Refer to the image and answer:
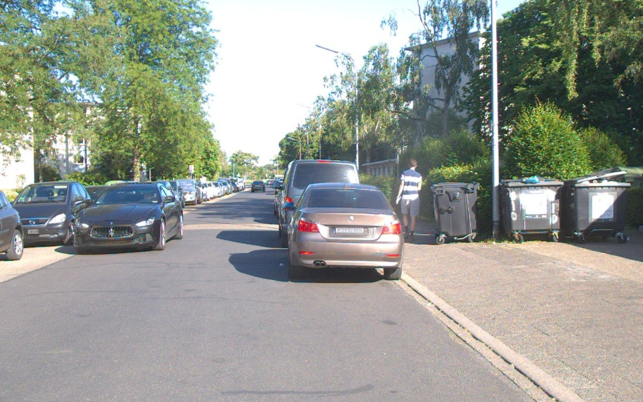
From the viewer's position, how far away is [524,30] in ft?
190

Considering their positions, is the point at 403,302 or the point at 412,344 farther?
the point at 403,302

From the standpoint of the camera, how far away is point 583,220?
49.1 ft

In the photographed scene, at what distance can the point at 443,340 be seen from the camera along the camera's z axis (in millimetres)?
6897

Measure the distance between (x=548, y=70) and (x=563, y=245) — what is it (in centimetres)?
3755

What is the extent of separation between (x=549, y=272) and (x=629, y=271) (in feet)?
3.74

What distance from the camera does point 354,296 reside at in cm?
945

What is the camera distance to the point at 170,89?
69.4 metres

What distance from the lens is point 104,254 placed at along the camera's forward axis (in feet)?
48.5

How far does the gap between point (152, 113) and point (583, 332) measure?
65402 mm

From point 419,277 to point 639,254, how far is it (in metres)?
4.44

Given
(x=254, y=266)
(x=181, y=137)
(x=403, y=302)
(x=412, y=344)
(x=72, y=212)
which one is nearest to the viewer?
(x=412, y=344)

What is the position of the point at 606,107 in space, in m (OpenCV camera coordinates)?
(18.37, -5.76, 45.67)

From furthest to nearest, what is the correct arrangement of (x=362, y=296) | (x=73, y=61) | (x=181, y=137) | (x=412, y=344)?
(x=181, y=137) > (x=73, y=61) > (x=362, y=296) > (x=412, y=344)

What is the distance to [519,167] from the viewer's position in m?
16.4

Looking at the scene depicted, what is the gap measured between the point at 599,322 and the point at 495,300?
1.68 metres

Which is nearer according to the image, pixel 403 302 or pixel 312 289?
pixel 403 302

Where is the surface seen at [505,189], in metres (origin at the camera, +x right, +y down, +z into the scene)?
(4.04, -0.25, 15.64)

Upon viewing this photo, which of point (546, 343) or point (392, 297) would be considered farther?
point (392, 297)

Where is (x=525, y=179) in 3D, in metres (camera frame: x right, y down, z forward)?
(4.36, -0.44, 15.22)

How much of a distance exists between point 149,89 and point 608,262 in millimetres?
60544

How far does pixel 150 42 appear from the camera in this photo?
69494 millimetres

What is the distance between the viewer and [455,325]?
7.71 m
